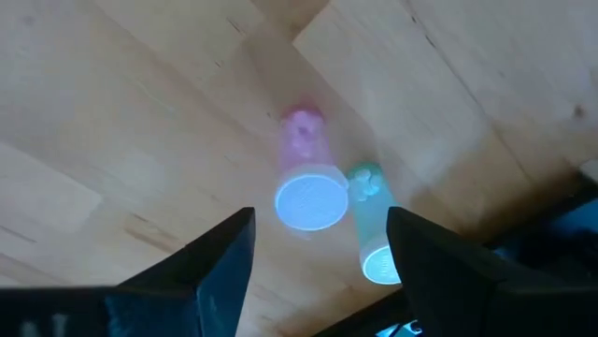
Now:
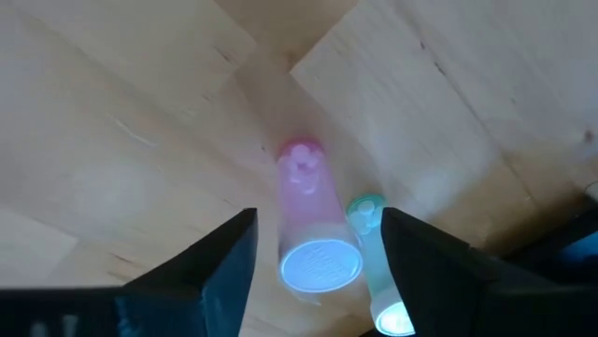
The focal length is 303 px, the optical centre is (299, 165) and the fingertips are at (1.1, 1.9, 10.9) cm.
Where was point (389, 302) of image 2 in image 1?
[376, 247]
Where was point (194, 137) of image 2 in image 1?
[206, 101]
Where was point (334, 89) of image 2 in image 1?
[332, 59]
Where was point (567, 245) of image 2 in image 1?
[557, 218]
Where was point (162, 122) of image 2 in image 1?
[178, 86]
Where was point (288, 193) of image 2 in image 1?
[289, 156]
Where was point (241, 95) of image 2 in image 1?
[249, 63]
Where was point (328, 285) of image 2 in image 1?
[318, 223]
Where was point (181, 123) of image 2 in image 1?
[195, 87]
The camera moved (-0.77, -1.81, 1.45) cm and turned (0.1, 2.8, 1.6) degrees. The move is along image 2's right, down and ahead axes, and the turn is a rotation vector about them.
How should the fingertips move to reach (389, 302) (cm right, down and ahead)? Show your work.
Match in image 1: (376, 247)
Lens distortion: small
With the camera's turn undone = (376, 247) rotated by (-0.1, -2.8, -1.6) degrees = (363, 245)
Disparity in y = 245 - 302 = -57 px
Pixels from centre = 245 - 165 = 80 px
Depth = (focal length × move down - pixels from centre × move ahead) / disparity = (303 × (-1.81) - 80 × 1.45) / (-57) = (-548.43 - 116) / (-57) = -664.43 / (-57) = 11.7 cm
Right of the camera = (x - centre x) × depth / focal length = (389 - 299) × 11.7 / 303 = 3.5 cm
Down from the camera = (y - centre y) × depth / focal length = (302 - 165) × 11.7 / 303 = 5.3 cm
From the fingertips = (right, down, depth) - fingertips = (3.5, 5.3, 11.7) - (1.1, 1.9, 10.9) = (2.4, 3.4, 0.8) cm
Would closing now pinch that exact spot? no
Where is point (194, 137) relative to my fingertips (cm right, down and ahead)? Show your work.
Match in image 1: (206, 101)
Lens distortion: small
With the camera's turn undone = (206, 101) rotated by (-0.1, -2.8, -1.6) degrees = (188, 103)
Disparity in y = 103 - 137 = -34 px
Pixels from centre = 103 - 165 = -62 px
Depth = (focal length × move down - pixels from centre × move ahead) / disparity = (303 × (-1.81) - (-62) × 1.45) / (-34) = (-548.43 - (-89.9)) / (-34) = -458.53 / (-34) = 13.5 cm
Right of the camera = (x - centre x) × depth / focal length = (194 - 299) × 13.5 / 303 = -4.7 cm
Down from the camera = (y - centre y) × depth / focal length = (137 - 165) × 13.5 / 303 = -1.2 cm
From the fingertips = (right, down, depth) - fingertips = (-4.7, -1.2, 13.5) - (1.1, 1.9, 10.9) = (-5.8, -3.1, 2.6) cm
Would closing now pinch that exact spot? no
